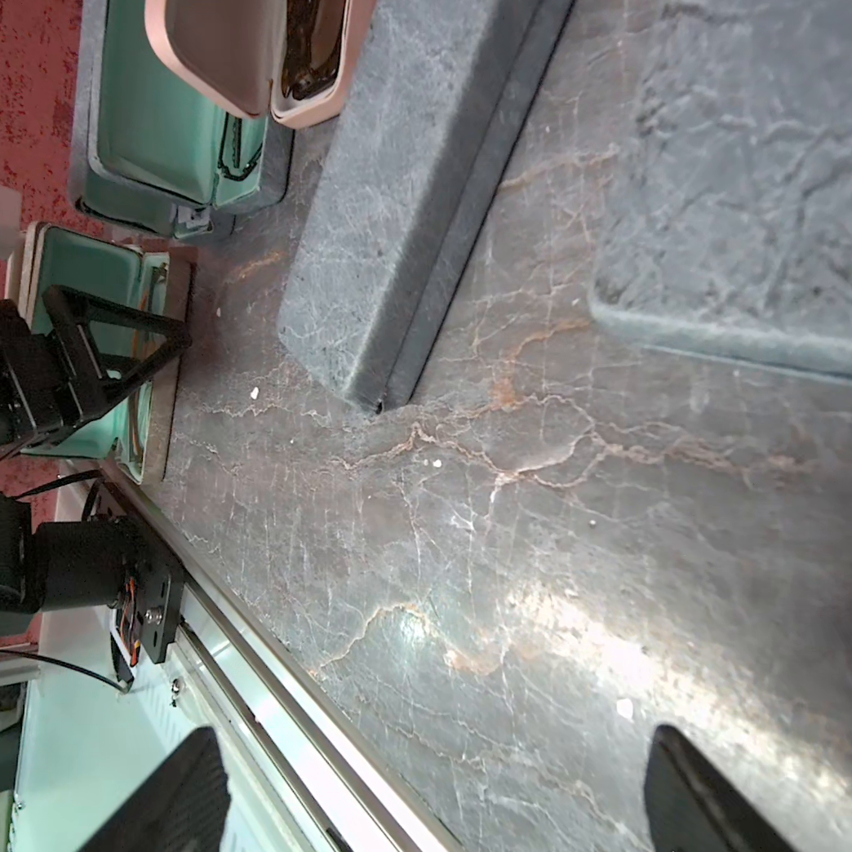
Question: How far sideways must you move the gripper to be aligned with the pink case near (214,16)? No need to be exact. Say it as you would aloud.
Answer: left: ten centimetres

Question: Looking at this wrist-camera photo, should the end effector go up or down to be pointed right at the pink case near (214,16)?
Answer: up

Question: Along the approach vector, what's the offset from the TCP to the pink case near (214,16)? No need to be exact. Say it as you would aloud.
Answer: twenty-five centimetres

